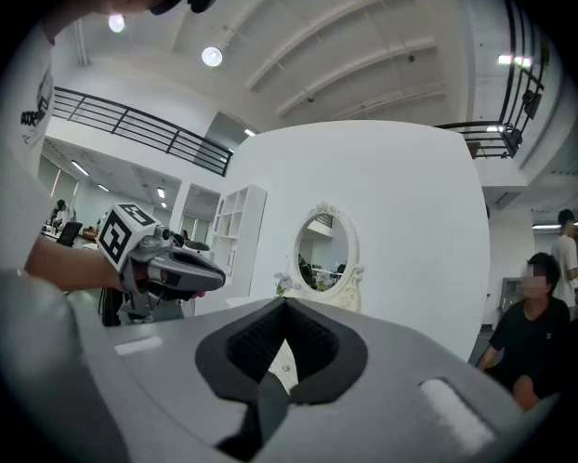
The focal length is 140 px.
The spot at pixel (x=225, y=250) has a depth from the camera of 1.73 meters.
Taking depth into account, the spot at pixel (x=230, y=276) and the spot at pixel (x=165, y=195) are 4.50 meters apart.
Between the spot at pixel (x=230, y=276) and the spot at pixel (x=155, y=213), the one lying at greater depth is the spot at pixel (x=155, y=213).
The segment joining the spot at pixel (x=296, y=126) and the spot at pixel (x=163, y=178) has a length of 3.56 meters.
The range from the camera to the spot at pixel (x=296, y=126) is 1.60 meters.
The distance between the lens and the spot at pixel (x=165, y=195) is 3.70 meters.
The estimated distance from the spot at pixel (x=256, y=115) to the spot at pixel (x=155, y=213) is 5.29 meters.
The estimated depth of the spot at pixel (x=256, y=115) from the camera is 3.68 meters.
